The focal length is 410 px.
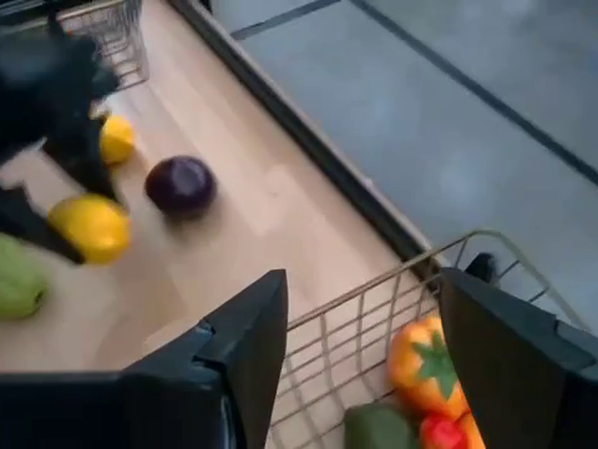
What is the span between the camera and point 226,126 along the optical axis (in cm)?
50.2

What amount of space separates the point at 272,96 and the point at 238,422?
0.482 meters

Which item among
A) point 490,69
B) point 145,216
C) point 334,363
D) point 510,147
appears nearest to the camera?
point 334,363

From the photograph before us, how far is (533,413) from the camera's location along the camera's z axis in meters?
0.063

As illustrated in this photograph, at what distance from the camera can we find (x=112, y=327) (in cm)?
37.4

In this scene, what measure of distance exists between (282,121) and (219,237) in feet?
0.539

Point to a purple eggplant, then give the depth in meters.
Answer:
(181, 185), 0.398 meters

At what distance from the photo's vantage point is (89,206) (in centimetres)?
30.7

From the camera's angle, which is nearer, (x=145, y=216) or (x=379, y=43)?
(x=145, y=216)

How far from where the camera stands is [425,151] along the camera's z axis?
1.526 m

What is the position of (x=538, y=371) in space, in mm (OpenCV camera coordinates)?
(38, 23, 61)

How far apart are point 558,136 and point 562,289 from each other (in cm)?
68.2

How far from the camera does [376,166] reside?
1.495 m

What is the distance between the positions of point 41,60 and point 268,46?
179.9cm

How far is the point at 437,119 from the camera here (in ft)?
5.300

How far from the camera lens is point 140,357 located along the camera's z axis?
0.360 m

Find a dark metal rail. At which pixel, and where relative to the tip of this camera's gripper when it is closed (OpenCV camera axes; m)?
(348,187), offset (0.036, -0.058, 0.326)

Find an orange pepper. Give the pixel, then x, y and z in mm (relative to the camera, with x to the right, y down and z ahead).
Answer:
(421, 364), at (91, 104, 294)

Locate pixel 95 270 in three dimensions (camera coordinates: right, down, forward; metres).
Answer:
(-0.197, 0.044, 0.405)

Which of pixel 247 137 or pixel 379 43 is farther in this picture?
pixel 379 43
